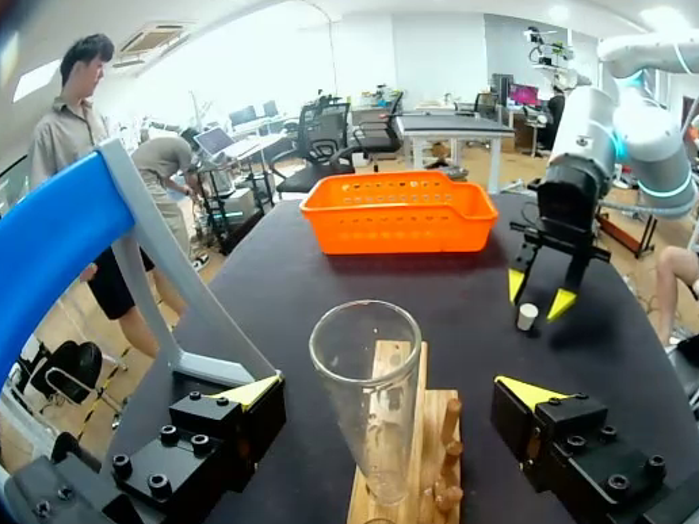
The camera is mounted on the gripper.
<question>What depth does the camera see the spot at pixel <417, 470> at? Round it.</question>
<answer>Close to 5 in.</answer>
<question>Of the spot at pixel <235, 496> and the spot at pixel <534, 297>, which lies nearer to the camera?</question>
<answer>That's the spot at pixel <235, 496>.</answer>
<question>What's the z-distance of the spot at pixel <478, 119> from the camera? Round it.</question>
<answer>The spot at pixel <478, 119> sits about 69 in away.</answer>
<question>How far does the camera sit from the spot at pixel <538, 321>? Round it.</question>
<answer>That's 11 in.</answer>
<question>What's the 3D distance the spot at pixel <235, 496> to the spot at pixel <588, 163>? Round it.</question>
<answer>Close to 20 in.</answer>
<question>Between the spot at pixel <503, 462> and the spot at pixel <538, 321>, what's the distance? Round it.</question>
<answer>Just about 7 in.</answer>
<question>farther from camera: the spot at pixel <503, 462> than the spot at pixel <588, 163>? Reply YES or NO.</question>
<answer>NO</answer>
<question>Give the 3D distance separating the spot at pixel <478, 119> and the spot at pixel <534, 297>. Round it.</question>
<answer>Somewhere around 76 in.</answer>
